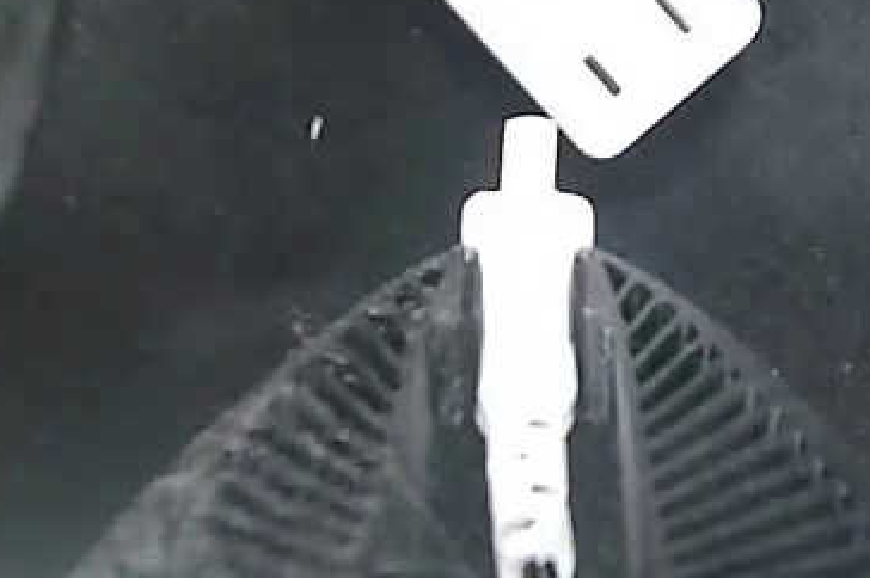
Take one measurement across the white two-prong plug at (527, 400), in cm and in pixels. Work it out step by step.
True size ≈ 5.6 cm
Edge pixels: (527, 115), (527, 567)
Apparent size = 567 - 115 = 452 px
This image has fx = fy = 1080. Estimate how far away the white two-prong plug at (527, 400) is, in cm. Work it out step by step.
Depth = focal length * true size / apparent size = 1080 * 5.6 / 452 = 13.4 cm
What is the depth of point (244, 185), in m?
0.159
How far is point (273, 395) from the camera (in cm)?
10.0
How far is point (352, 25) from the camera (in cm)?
15.4
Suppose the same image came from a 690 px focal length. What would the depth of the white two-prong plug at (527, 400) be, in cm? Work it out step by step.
Depth = focal length * true size / apparent size = 690 * 5.6 / 452 = 8.5 cm
